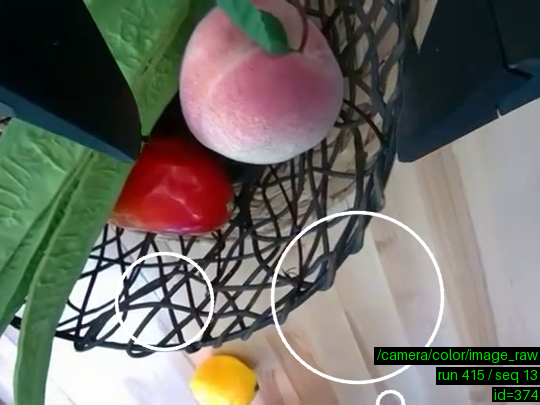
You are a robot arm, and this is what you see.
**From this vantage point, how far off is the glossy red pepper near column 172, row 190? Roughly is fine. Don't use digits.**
Twenty-two centimetres.

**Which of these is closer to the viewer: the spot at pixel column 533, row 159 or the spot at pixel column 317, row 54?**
The spot at pixel column 317, row 54.

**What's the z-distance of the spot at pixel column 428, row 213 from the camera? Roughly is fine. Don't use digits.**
Twenty-six centimetres.

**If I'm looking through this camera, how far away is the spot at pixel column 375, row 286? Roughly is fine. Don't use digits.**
Thirty-one centimetres.

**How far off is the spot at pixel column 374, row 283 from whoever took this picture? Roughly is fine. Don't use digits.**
Thirty centimetres.

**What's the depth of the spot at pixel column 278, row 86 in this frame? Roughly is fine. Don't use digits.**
Fifteen centimetres.

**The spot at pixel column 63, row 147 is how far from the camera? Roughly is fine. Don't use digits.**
Eighteen centimetres.

